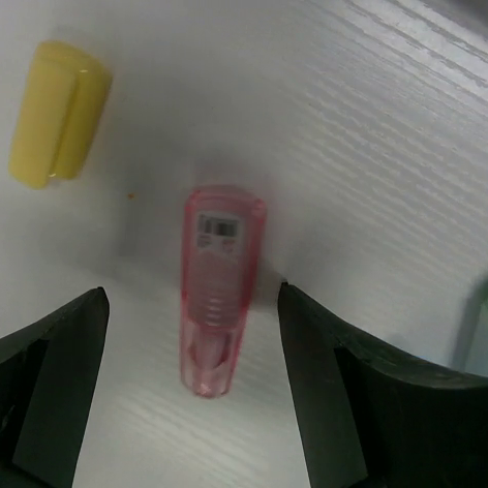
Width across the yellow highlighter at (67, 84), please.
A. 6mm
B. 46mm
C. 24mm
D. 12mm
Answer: C
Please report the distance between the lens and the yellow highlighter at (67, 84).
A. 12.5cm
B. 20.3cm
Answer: A
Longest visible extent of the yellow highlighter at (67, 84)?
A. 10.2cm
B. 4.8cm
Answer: B
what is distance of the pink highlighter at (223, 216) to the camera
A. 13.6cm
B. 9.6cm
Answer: A
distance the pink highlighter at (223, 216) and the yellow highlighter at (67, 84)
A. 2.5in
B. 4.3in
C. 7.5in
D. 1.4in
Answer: A
